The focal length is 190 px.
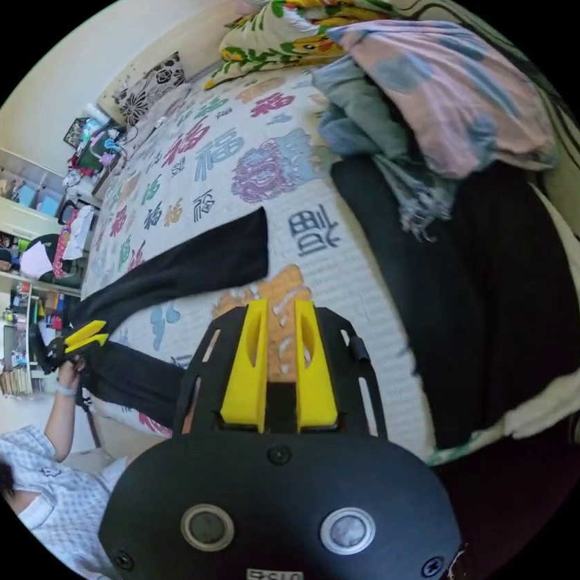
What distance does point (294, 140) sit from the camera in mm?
303

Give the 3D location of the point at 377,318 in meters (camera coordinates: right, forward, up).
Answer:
(0.096, 0.200, -0.030)

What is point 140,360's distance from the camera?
12.32 inches

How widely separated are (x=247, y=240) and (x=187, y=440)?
258 millimetres

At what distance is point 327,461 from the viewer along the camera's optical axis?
0.04 m

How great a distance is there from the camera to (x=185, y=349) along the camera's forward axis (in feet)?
0.93

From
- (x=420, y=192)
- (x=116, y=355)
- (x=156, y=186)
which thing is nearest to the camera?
(x=420, y=192)

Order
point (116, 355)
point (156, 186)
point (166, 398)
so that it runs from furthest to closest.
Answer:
point (156, 186) → point (116, 355) → point (166, 398)

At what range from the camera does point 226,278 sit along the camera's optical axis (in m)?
0.27

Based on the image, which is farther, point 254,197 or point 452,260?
point 254,197

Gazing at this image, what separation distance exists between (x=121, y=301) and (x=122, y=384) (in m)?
0.21

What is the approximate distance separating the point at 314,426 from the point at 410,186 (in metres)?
0.23

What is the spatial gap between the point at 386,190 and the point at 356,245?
7.9 centimetres

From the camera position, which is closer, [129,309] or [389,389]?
[389,389]

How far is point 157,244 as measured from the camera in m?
0.37

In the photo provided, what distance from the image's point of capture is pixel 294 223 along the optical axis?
258 millimetres

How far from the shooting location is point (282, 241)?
25.7 cm

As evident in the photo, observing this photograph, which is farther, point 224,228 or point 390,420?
point 224,228

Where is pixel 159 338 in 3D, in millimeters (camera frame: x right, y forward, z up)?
(-250, 311, -89)

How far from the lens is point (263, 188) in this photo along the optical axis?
0.29 metres

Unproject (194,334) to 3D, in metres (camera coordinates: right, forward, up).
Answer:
(-0.152, 0.279, -0.069)

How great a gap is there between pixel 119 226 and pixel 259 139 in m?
0.60

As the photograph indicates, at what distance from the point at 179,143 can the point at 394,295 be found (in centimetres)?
75.9
